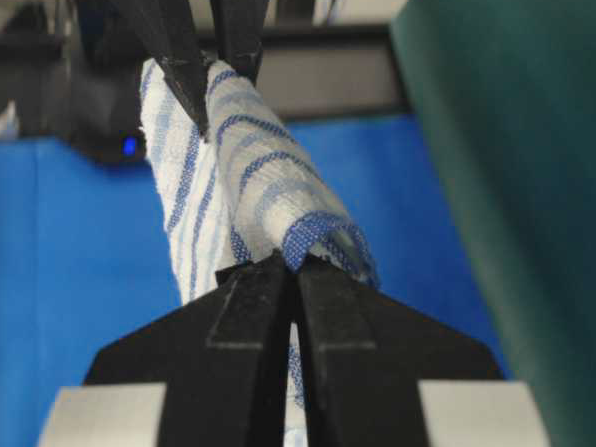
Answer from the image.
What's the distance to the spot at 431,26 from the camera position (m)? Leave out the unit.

0.688

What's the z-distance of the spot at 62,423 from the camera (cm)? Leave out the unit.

7.7

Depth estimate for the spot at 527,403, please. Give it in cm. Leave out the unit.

7.6

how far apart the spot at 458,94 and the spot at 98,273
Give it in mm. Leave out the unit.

387

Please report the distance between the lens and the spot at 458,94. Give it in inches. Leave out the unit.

25.6

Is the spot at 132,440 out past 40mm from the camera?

yes

